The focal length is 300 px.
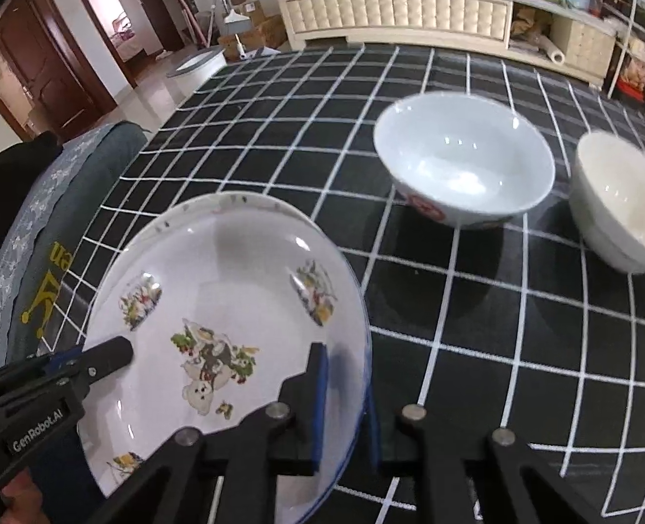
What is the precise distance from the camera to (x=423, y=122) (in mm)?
183

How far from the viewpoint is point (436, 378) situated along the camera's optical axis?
14.5cm

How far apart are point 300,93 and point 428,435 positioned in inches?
14.04

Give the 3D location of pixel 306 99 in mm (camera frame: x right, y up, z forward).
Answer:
(-20, 185, 304)

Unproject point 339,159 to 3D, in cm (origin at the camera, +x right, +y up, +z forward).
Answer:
(1.4, 8.7, 24.1)

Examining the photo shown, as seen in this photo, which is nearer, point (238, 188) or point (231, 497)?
point (231, 497)

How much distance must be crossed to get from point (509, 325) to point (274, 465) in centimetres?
15.2

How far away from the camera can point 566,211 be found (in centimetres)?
17.2

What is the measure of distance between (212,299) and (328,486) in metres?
0.12

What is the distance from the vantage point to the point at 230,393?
0.14m

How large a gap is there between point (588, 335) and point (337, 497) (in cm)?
18.3

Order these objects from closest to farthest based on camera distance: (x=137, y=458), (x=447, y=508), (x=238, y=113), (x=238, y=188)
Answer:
1. (x=447, y=508)
2. (x=137, y=458)
3. (x=238, y=188)
4. (x=238, y=113)

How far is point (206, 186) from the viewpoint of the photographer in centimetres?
26.3

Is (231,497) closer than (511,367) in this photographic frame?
Yes

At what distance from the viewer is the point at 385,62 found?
324 millimetres

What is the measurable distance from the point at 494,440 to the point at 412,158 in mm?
173

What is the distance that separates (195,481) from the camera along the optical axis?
5.1 centimetres

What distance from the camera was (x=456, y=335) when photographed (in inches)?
6.05

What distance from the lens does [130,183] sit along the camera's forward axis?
314 millimetres

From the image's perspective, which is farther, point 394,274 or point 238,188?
point 238,188

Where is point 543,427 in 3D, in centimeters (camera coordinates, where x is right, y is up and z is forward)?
(12.3, -9.2, 11.3)

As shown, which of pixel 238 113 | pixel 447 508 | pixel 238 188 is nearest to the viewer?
pixel 447 508

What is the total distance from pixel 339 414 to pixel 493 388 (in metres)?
0.09
